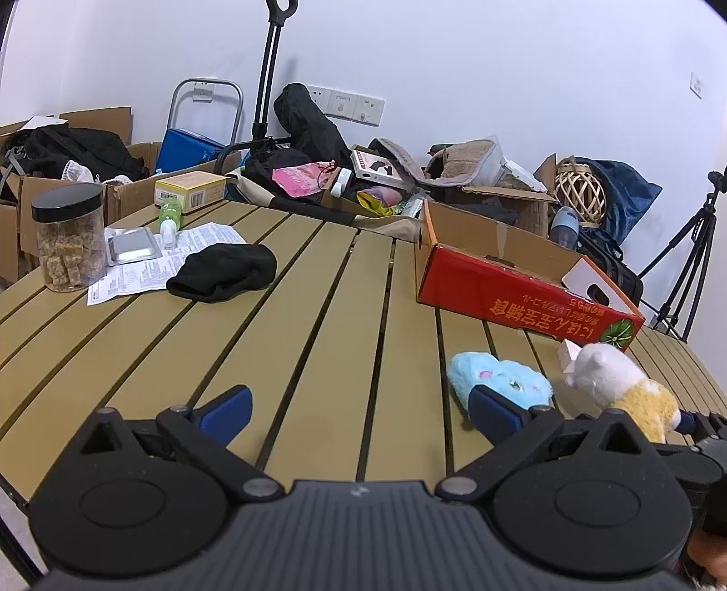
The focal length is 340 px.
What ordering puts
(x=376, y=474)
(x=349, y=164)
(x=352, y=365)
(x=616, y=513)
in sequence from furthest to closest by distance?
(x=349, y=164) > (x=352, y=365) > (x=376, y=474) > (x=616, y=513)

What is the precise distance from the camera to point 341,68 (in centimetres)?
88.6

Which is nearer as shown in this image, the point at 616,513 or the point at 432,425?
the point at 616,513

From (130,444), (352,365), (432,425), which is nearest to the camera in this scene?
(130,444)

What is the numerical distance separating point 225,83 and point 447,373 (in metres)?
1.156

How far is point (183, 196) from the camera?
17.59 inches

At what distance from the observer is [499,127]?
0.914 meters

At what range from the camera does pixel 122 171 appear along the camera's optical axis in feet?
2.562

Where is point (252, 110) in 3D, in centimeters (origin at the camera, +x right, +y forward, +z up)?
(-36.3, 96.2, 65.0)

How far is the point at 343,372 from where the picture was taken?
0.872 ft

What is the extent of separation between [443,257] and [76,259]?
1.263ft

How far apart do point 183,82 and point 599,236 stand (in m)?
1.480

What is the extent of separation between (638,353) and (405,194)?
0.561 meters

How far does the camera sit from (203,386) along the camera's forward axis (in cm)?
21.9

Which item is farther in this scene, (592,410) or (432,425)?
(592,410)

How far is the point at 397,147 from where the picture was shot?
2.351 ft

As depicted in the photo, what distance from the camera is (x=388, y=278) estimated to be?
0.436 meters

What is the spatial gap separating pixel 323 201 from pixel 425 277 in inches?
13.39

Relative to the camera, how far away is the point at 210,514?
0.047 m

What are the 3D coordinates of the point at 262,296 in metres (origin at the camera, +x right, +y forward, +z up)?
(-0.098, 0.328, 0.008)

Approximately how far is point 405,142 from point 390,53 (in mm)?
305

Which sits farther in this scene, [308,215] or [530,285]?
[308,215]

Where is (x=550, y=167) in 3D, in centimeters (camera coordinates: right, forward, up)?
(45.0, 67.1, 32.7)
